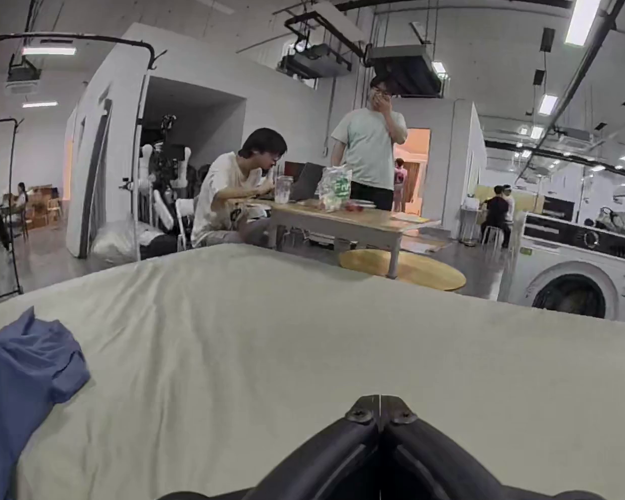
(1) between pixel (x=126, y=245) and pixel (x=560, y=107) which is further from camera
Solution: pixel (x=560, y=107)
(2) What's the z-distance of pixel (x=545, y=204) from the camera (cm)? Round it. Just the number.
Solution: 515
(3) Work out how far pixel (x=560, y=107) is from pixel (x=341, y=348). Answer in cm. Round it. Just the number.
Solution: 763
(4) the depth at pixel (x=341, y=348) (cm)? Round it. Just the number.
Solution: 47
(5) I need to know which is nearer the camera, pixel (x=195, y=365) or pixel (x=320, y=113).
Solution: pixel (x=195, y=365)
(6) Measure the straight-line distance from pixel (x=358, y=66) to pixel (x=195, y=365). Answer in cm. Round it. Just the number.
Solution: 670
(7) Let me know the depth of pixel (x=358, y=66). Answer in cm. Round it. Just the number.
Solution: 549
